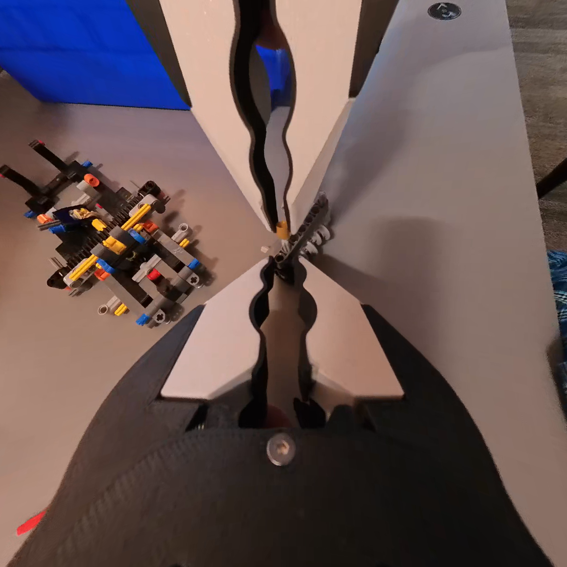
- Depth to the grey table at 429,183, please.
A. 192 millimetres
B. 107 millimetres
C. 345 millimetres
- A
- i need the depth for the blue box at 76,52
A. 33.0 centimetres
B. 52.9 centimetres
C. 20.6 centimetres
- C
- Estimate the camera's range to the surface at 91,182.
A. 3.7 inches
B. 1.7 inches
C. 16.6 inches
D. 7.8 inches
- D
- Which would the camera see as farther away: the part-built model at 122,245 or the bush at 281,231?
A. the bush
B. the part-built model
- B
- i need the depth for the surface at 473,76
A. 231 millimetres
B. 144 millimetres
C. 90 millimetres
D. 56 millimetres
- A
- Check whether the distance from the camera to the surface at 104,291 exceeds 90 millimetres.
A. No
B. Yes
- B
